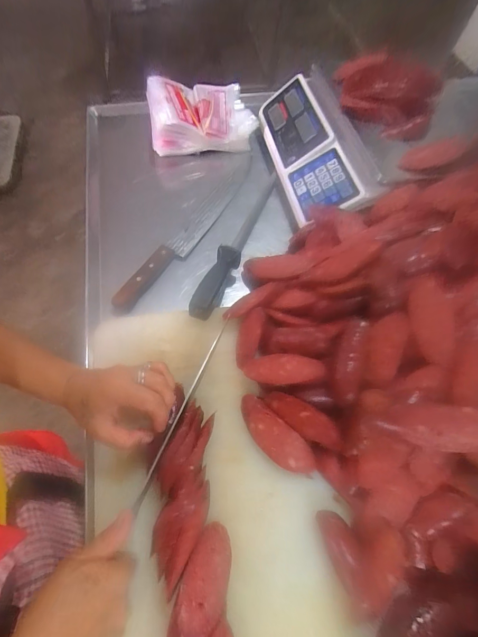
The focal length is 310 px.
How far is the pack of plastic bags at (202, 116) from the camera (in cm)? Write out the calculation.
Endpoints: (149, 119), (257, 119)
Real size ≈ 21.1 cm
Apparent size = 257 - 149 = 108 px
Distance from the camera = focal length × real size / apparent size = 310 × 21.1 / 108 = 60.6 cm
